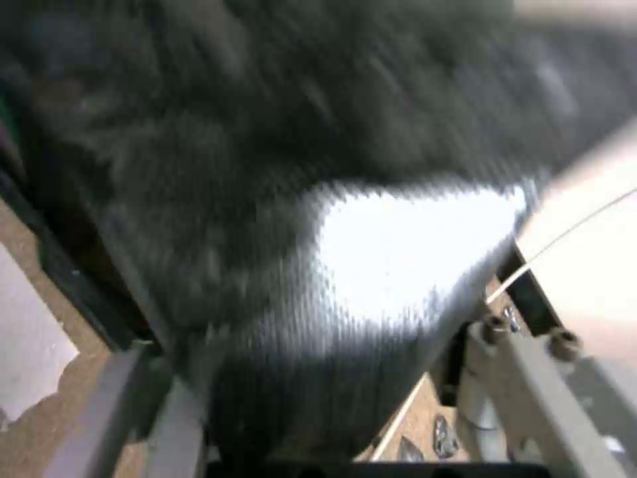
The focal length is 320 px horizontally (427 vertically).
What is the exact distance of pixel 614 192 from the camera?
0.485m

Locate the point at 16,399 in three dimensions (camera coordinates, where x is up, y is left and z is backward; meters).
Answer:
(-0.094, 0.238, -0.252)

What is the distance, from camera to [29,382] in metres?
0.257

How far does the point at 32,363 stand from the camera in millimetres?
260

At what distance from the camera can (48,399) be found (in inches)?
10.23

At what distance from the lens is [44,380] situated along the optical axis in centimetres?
26.1

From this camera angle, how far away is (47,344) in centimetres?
26.6

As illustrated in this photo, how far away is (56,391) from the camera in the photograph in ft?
0.862

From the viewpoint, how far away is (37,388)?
258 mm

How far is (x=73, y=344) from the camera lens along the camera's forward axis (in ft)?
0.898
